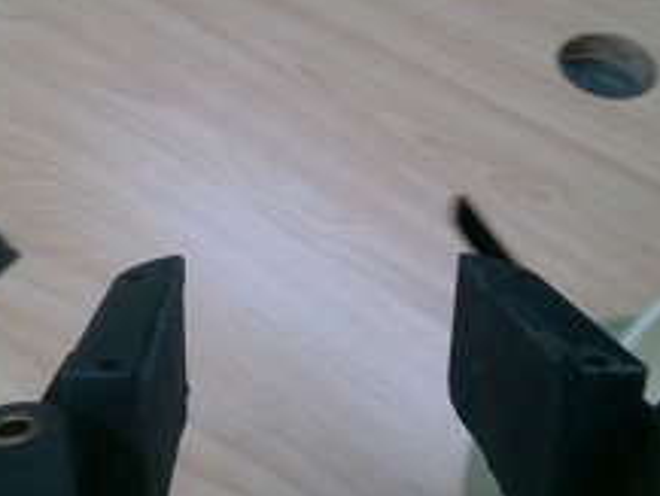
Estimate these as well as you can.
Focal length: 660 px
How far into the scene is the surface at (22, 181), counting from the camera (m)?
Around 0.303 meters.
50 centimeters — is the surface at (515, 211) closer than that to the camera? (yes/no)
yes
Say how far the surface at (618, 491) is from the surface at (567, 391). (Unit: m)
0.014 meters
